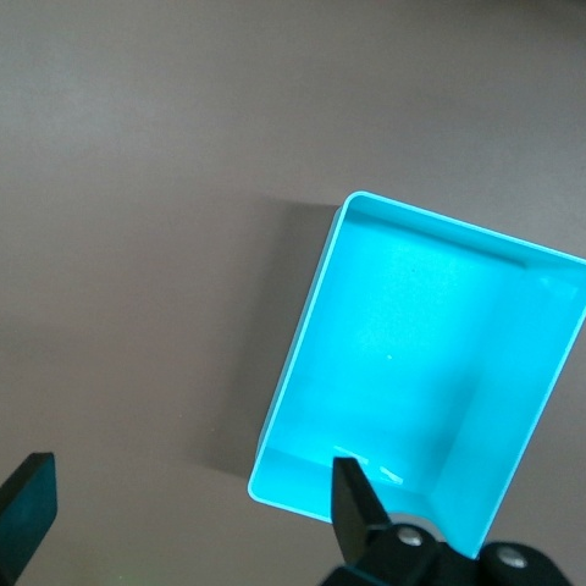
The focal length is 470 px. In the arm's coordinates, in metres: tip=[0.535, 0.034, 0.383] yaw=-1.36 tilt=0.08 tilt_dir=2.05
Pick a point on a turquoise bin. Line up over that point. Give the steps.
Turquoise bin: pixel (438, 326)
Spot straight below the gripper: (242, 301)
Offset right in the picture ≈ 0.222 m
Offset up in the picture ≈ -0.029 m
Picture right, in the arm's axes = (cos(yaw), sin(yaw)) = (cos(-1.36), sin(-1.36)) = (0.209, -0.978)
Picture up, in the arm's axes = (-sin(yaw), cos(yaw)) = (0.978, 0.209)
Move = offset right × picture right + offset up × picture up = 0.222 × (0.209, -0.978) + (-0.029) × (0.978, 0.209) = (0.018, -0.223) m
New position = tip + move = (0.535, 0.034) + (0.018, -0.223) = (0.553, -0.189) m
Distance to move = √(0.018² + (-0.223)²) = 0.224 m
Lined up already (within 0.02 m)? 0.224 ≥ 0.02, so no
